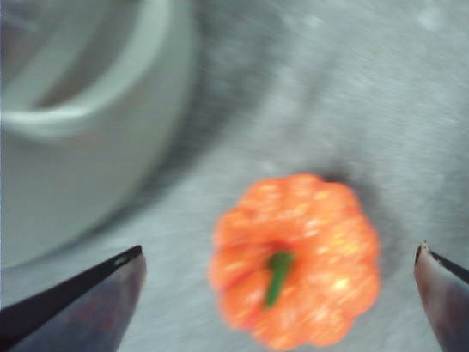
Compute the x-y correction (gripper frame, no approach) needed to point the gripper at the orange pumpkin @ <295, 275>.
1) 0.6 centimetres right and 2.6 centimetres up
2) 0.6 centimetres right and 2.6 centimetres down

2)

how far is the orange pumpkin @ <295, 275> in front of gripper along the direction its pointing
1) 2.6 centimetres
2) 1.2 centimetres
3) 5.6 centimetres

1)

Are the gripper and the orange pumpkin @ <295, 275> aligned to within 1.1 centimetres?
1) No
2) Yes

1)

